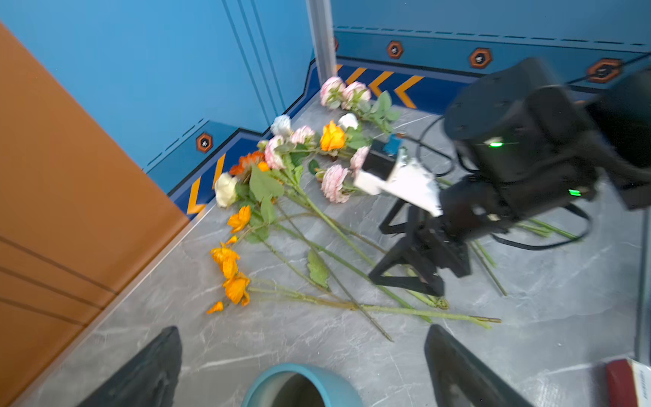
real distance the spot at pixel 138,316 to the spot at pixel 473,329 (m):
0.574
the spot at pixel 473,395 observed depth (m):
0.076
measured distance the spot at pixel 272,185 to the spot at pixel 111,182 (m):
0.299
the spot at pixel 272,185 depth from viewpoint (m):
0.548
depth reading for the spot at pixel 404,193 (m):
0.274
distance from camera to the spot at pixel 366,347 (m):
0.387
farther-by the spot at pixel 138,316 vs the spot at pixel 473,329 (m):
0.075
